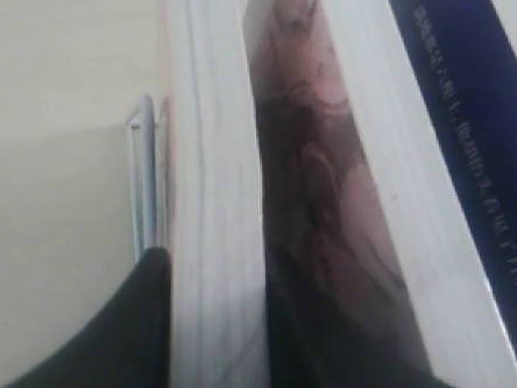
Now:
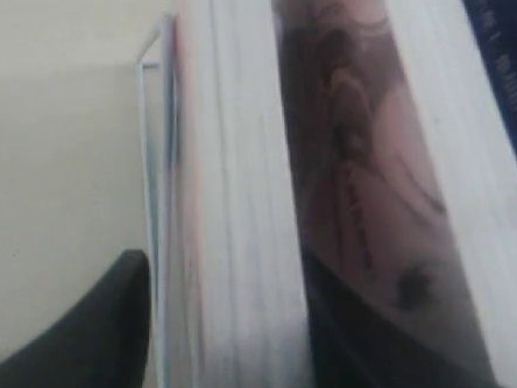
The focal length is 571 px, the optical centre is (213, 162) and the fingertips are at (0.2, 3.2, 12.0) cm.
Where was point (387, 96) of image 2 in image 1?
[350, 173]
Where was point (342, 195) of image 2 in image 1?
[317, 264]
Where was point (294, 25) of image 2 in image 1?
[268, 96]
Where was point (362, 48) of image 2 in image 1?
[327, 125]
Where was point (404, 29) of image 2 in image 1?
[363, 110]
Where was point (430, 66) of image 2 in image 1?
[388, 144]
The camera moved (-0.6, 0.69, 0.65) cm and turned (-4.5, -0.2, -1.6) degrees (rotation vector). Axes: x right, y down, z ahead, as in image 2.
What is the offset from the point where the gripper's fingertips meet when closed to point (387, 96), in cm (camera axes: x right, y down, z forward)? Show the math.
In image 1: (350, 173)
Lens distortion: small
Without the rotation = (350, 173) rotated by (4.5, 0.2, 1.6) degrees = (353, 132)
Shift in y = 132 - 96 = 36 px
Pixels from centre = 132 - 162 = -30 px
Depth = (focal length * move down - pixels from centre * move ahead) / shift = (571 * 0.69 - (-30) * 0.65) / 36 = (393.99 - (-19.5)) / 36 = 413.49 / 36 = 11.5 cm
Right of the camera = (x - centre x) * depth / focal length = (387 - 213) * 11.5 / 571 = 3.5 cm
Down from the camera = (y - centre y) * depth / focal length = (96 - 162) * 11.5 / 571 = -1.3 cm
Offset = (right, down, depth) - fingertips = (3.5, -1.3, 11.5) - (0.2, 3.2, 12.0) = (3.3, -4.5, -0.5) cm
Would closing now pinch that exact spot? no
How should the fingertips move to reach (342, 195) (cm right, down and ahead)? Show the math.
In image 1: (317, 264)
Lens distortion: small
Without the rotation = (317, 264) rotated by (4.5, 0.2, 1.6) degrees = (316, 221)
Shift in x = 316 - 342 = -26 px
Pixels from centre = 316 - 213 = 103 px
Depth = (focal length * move right - pixels from centre * move ahead) / shift = (571 * (-0.6) - 103 * 0.65) / (-26) = (-342.6 - 66.95) / (-26) = -409.55 / (-26) = 15.8 cm
Right of the camera = (x - centre x) * depth / focal length = (342 - 213) * 15.8 / 571 = 3.6 cm
Down from the camera = (y - centre y) * depth / focal length = (195 - 162) * 15.8 / 571 = 0.9 cm
Offset = (right, down, depth) - fingertips = (3.6, 0.9, 15.8) - (0.2, 3.2, 12.0) = (3.4, -2.3, 3.8) cm
Would closing now pinch that exact spot? no
